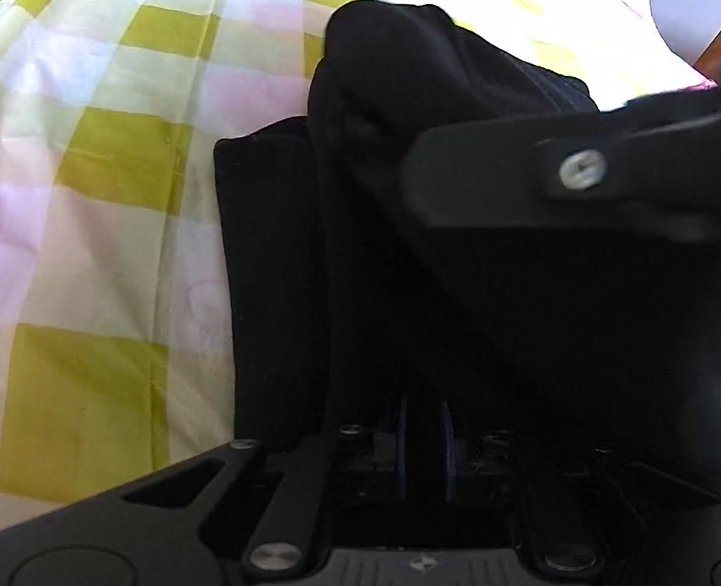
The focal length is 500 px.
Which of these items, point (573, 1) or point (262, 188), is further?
point (573, 1)

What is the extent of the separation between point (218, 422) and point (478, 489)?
8.8 centimetres

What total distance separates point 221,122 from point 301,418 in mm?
144

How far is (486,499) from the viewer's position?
0.095 m

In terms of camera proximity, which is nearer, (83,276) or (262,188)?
(83,276)

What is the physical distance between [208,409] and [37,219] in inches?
3.71

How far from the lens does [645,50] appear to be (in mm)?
551

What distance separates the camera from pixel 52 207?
0.159 m

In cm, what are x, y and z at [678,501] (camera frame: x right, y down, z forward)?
(5.4, 3.7, 6.8)

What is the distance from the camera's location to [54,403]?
128mm

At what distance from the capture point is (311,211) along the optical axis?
0.623 ft

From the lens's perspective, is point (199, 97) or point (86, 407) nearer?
point (86, 407)

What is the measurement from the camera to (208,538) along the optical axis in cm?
6.8

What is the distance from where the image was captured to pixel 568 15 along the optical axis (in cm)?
49.7

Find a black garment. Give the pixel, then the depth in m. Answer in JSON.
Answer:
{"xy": [282, 263], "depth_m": 0.177}

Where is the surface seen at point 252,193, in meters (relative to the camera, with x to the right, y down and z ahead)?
(-0.043, -0.039, 0.194)

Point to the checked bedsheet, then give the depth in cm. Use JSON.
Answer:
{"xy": [103, 148], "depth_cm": 18.4}

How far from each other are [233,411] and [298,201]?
8.4 cm

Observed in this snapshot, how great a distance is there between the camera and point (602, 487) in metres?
0.078
